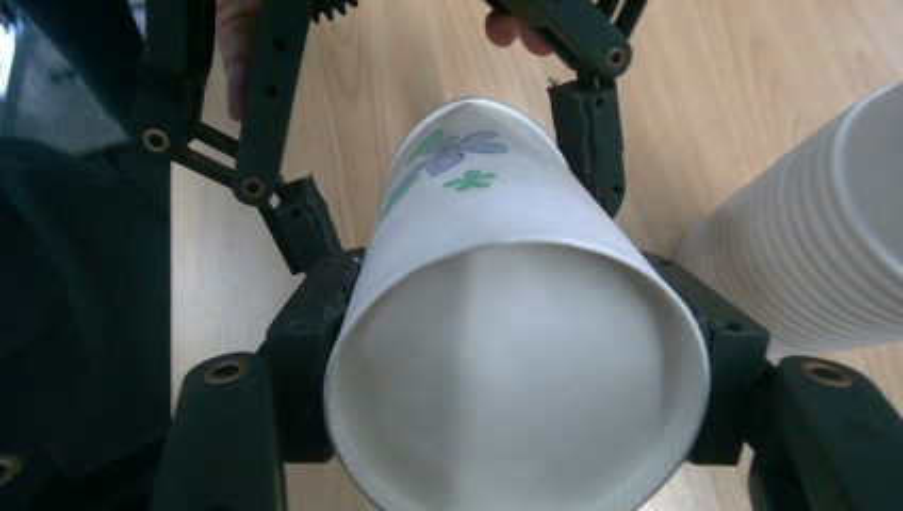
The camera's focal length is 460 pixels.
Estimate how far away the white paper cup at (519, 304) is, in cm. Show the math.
Actual span ≈ 4.8 cm
Edges: (352, 304), (682, 304)
Span in the image = 682 - 352 = 330 px
Distance = focal length * actual span / span in the image = 460 * 4.8 / 330 = 6.7 cm
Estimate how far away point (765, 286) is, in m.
0.16
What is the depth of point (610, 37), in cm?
11.6
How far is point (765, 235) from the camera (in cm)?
15.6
